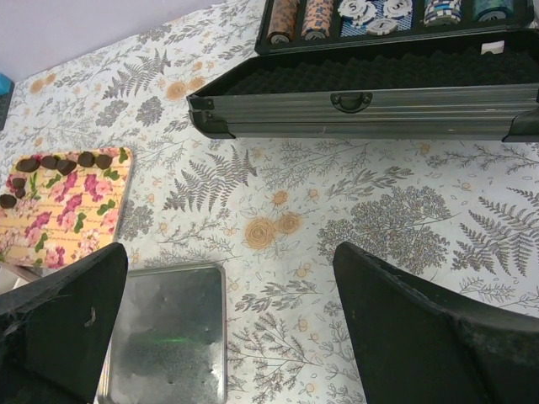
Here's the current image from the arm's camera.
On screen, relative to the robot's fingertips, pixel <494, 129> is higher.
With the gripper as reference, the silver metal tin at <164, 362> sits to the left.
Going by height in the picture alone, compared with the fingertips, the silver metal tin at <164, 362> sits lower.
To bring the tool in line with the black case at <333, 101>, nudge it right.
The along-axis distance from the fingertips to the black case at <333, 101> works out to 19 cm.
